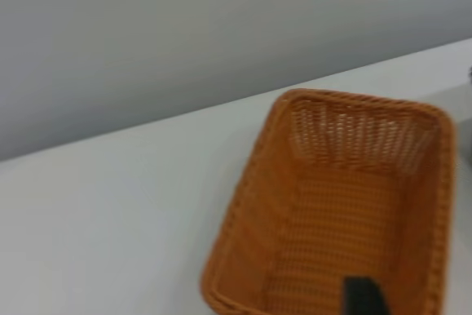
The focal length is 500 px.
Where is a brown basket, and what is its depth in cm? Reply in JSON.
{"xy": [343, 195], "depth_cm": 61.2}
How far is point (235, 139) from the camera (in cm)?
69.3
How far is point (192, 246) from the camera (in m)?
0.594
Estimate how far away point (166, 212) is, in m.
0.628
